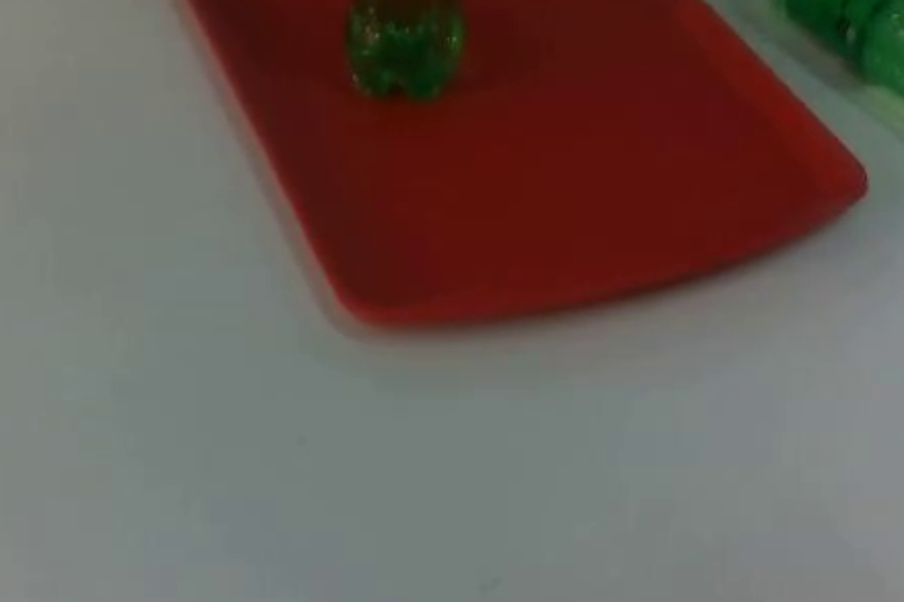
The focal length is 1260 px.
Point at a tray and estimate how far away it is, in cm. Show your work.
Position in the image: (576, 172)
Endpoints: (246, 116), (814, 116)
Span in pixels = 814 − 246 = 568 px
Physical span ≈ 27.4 cm
Depth = focal length × physical span ÷ span in pixels = 1260 × 27.4 ÷ 568 = 60.8 cm
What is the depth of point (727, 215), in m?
0.584
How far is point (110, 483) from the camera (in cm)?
49.0
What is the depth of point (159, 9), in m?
0.699
